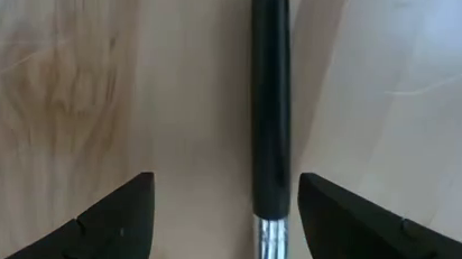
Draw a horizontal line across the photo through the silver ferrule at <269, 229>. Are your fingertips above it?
yes

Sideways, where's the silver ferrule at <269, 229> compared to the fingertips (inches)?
0.6 to the right

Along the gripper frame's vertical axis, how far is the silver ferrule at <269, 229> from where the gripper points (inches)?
0.8 down

